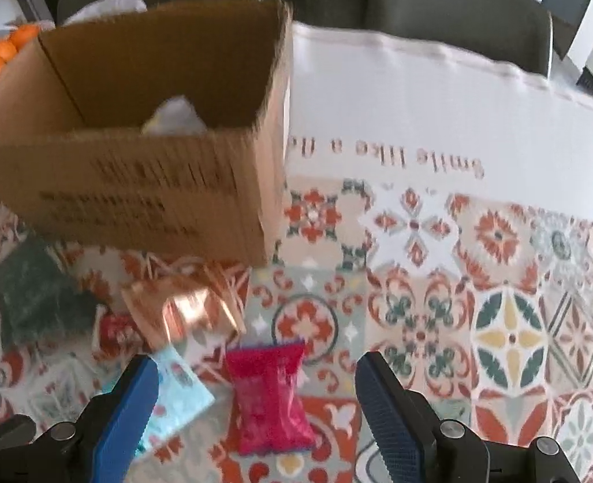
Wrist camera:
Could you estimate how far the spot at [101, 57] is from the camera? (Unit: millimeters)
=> 256 mm or so.
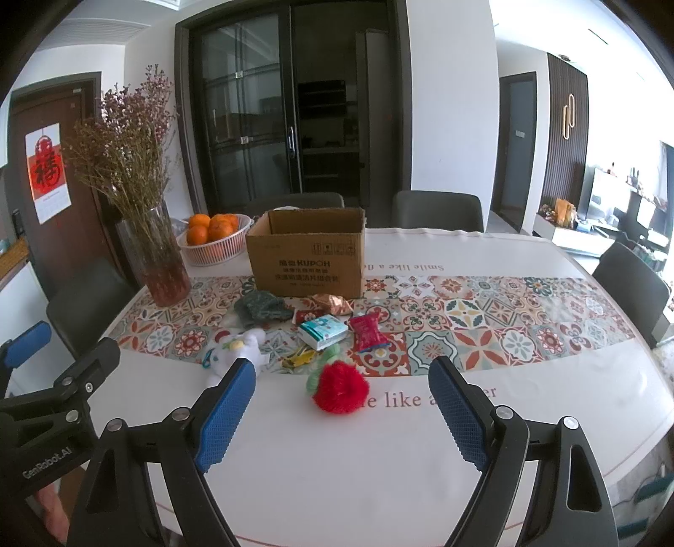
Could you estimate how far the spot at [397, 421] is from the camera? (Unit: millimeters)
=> 323 mm or so.
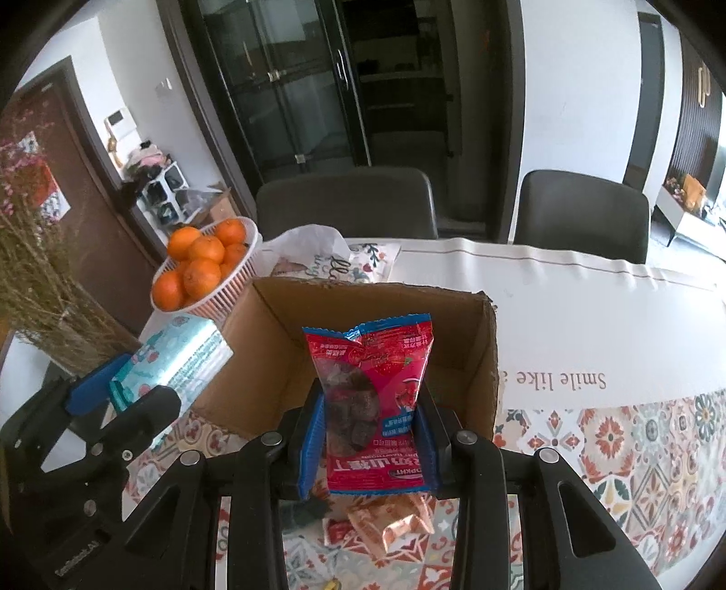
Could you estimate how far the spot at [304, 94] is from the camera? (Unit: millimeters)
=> 1019 mm or so.
